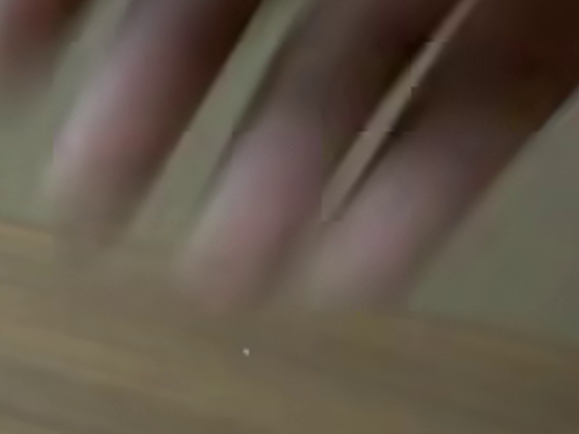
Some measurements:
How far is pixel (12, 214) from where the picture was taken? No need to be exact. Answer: Somewhere near 656 mm.
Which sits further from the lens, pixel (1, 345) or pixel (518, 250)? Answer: Pixel (518, 250) is further.
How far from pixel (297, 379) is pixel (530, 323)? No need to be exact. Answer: roughly 185 mm
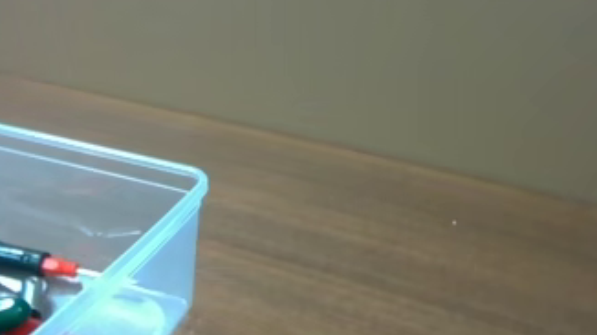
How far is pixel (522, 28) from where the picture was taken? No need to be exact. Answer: Somewhere near 551 mm.
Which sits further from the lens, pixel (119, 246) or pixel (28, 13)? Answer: Pixel (28, 13) is further.
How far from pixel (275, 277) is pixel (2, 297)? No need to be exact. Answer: roughly 182 mm
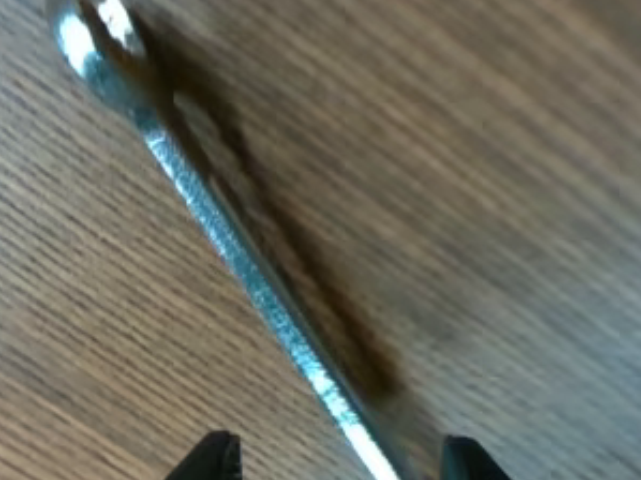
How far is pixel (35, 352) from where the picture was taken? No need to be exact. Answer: Somewhere near 123 mm.
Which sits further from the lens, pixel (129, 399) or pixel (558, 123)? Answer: Pixel (129, 399) is further.
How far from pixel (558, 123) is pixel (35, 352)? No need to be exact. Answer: roughly 95 mm
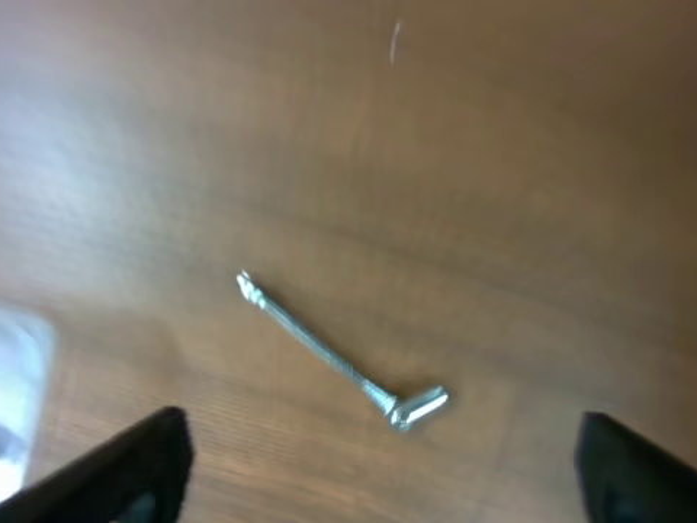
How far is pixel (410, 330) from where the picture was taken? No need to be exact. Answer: Somewhere near 289 mm.
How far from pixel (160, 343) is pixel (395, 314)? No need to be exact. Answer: roughly 143 mm
